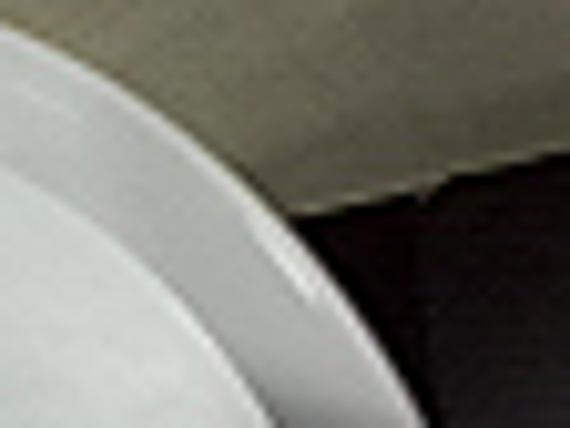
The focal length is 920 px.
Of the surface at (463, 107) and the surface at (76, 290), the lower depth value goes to the surface at (76, 290).
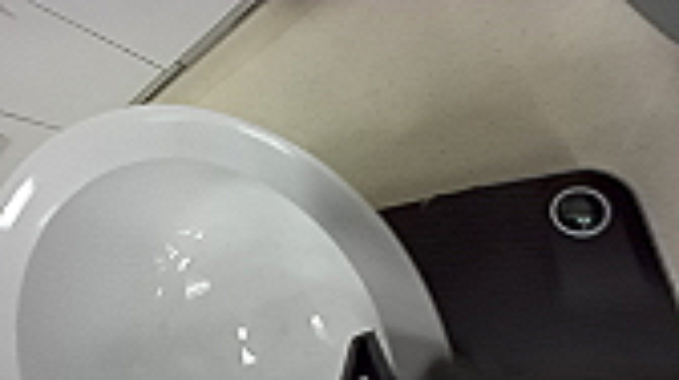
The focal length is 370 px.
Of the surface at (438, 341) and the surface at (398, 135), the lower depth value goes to the surface at (438, 341).
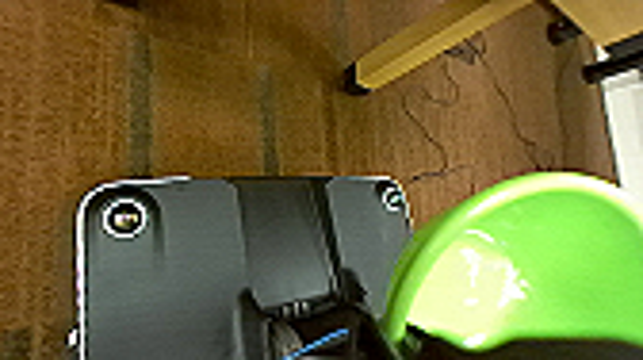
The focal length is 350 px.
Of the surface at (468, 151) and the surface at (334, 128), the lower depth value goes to the surface at (334, 128).
